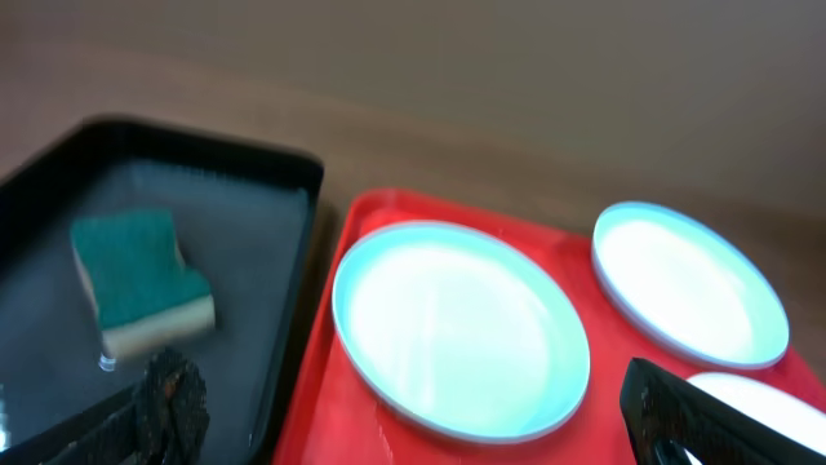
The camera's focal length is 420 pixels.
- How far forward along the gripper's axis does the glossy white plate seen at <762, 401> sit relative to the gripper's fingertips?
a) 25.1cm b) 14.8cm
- b
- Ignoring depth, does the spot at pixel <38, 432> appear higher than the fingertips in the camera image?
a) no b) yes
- a
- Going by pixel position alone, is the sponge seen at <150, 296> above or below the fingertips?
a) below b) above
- b
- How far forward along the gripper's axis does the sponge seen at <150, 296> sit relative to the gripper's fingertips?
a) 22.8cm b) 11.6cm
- b
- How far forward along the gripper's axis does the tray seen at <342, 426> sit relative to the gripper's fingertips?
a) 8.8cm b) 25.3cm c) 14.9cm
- a
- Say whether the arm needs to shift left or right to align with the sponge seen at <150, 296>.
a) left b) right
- a
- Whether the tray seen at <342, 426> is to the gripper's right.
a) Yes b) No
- b
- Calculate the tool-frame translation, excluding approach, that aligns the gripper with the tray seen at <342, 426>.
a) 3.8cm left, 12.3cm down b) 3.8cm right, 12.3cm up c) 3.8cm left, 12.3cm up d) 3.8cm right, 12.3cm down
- a
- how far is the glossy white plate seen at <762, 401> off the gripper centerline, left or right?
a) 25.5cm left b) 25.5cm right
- b
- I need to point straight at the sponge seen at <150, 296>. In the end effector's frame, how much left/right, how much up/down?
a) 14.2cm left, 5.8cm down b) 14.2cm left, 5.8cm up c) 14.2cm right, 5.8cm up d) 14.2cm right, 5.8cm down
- a
